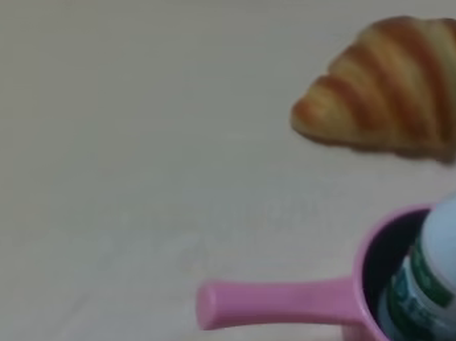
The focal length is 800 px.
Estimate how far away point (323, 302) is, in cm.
33.9
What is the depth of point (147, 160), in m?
0.436
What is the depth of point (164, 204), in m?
0.422
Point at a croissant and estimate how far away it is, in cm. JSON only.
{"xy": [415, 83], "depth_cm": 41.2}
